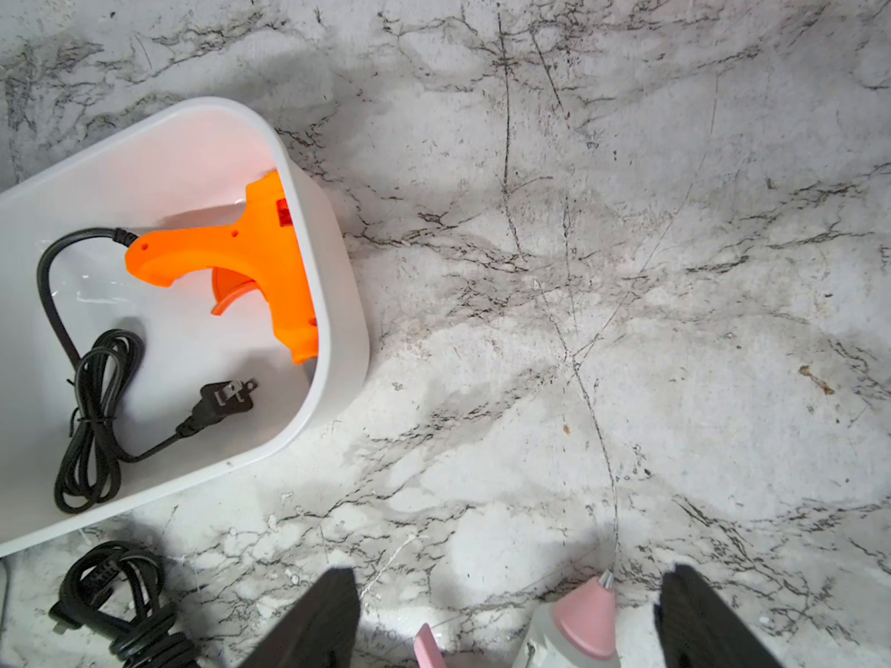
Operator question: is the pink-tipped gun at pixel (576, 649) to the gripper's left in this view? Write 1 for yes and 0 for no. 0
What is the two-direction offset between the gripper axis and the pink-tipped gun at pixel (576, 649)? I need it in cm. right by 2.9 centimeters; down by 11.1 centimeters
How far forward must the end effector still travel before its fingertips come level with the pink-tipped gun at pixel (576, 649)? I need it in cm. 5.7 centimeters
